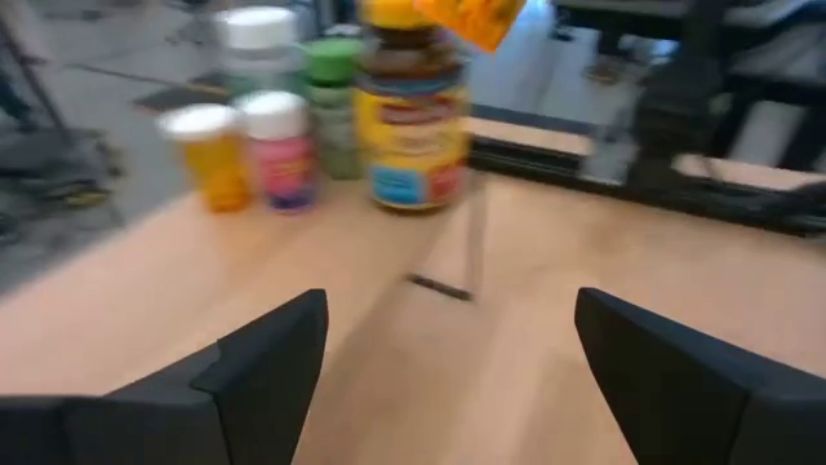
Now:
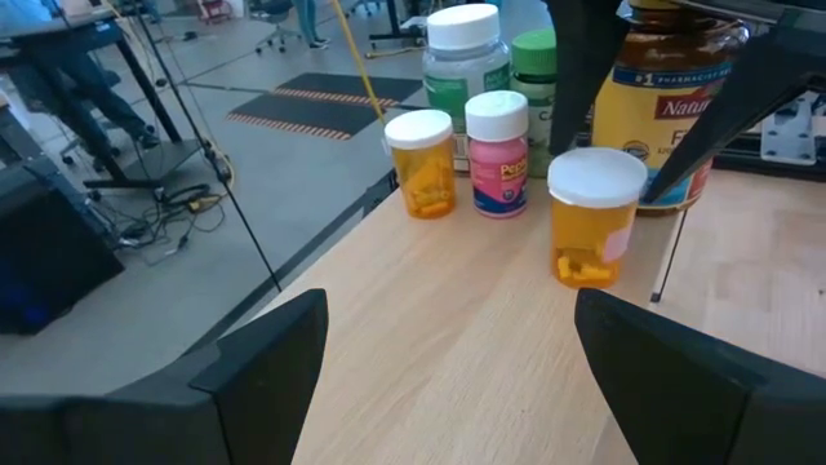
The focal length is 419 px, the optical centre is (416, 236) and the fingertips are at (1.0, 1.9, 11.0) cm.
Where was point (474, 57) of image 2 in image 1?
[263, 58]
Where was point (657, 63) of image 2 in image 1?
[387, 75]
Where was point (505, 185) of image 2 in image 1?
[279, 182]
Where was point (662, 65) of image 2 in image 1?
[392, 77]
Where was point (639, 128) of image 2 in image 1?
[377, 132]
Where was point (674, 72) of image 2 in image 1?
[399, 84]
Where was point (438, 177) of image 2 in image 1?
[227, 172]
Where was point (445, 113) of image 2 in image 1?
[231, 109]
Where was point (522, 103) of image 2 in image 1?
[297, 105]
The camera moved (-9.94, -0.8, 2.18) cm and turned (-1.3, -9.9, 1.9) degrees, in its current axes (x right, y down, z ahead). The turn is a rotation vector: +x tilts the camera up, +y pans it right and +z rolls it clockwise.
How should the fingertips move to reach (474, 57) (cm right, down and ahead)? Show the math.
Match in image 1: (263, 58)
Lens distortion: small
Corrected for the turn = (263, 58) rotated by (1.3, 9.9, -1.9) degrees = (334, 59)
Disparity in x = 334 − 474 = -140 px
Pixels from centre = 334 − 416 = -82 px
Depth = (focal length × move right − pixels from centre × move ahead) ÷ disparity = (419 × (-9.94) − (-82) × 2.18) ÷ (-140) = (-4164.86 − (-178.76)) ÷ (-140) = -3986.1 ÷ (-140) = 28.5 cm
Right of the camera = (x − centre x) × depth ÷ focal length = (474 − 416) × 28.5 ÷ 419 = 3.9 cm
Down from the camera = (y − centre y) × depth ÷ focal length = (57 − 236) × 28.5 ÷ 419 = -12.2 cm
From the fingertips = (right, down, depth) − fingertips = (3.9, -12.2, 28.5) − (1.0, 1.9, 11.0) = (2.9, -14.1, 17.5) cm
Between the fingers? no
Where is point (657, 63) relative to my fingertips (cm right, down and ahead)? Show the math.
Match in image 1: (387, 75)
Lens distortion: small
Corrected for the turn = (387, 75) rotated by (1.3, 9.9, -1.9) degrees = (454, 64)
Disparity in x = 454 − 657 = -203 px
Pixels from centre = 454 − 416 = 38 px
Depth = (focal length × move right − pixels from centre × move ahead) ÷ disparity = (419 × (-9.94) − 38 × 2.18) ÷ (-203) = (-4164.86 − 82.84) ÷ (-203) = -4247.7 ÷ (-203) = 20.9 cm
Right of the camera ≈ 12.2 cm
Down from the camera ≈ -8.7 cm
From the fingertips = (right, down, depth) − fingertips = (12.2, -8.7, 20.9) − (1.0, 1.9, 11.0) = (11.2, -10.6, 9.9) cm
Between the fingers? no
